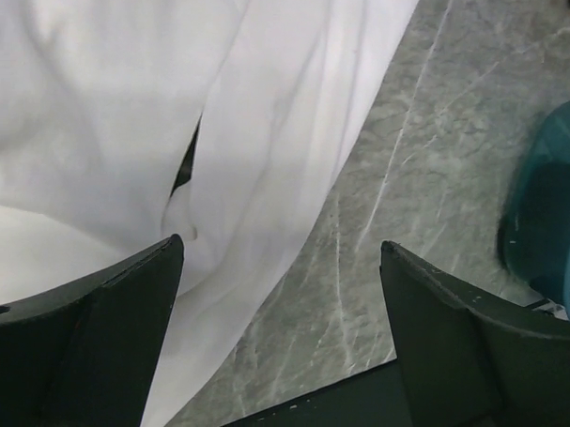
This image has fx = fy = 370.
1. How far does the arm still need to advance before the fingertips are even with the white cloth at x=113, y=65? Use a full sentence.
To be level with the white cloth at x=113, y=65, the gripper must still advance 7.4cm.
2. Test item: indicate whether the white cloth at x=113, y=65 is located left or right of the gripper. Use a full sentence.
Aligning the TCP with the white cloth at x=113, y=65 requires a shift to the left.
